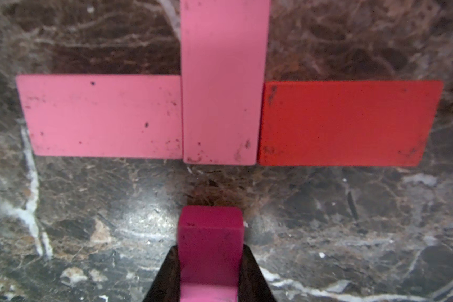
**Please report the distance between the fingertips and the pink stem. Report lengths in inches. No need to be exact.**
3 in

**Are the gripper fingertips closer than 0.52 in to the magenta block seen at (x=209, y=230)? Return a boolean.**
False

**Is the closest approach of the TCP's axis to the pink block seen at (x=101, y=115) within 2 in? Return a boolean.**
False

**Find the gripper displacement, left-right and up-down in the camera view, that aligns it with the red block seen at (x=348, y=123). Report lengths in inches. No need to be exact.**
Right 2 in, up 3 in

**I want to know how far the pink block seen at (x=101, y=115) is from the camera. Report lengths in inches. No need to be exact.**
3 in

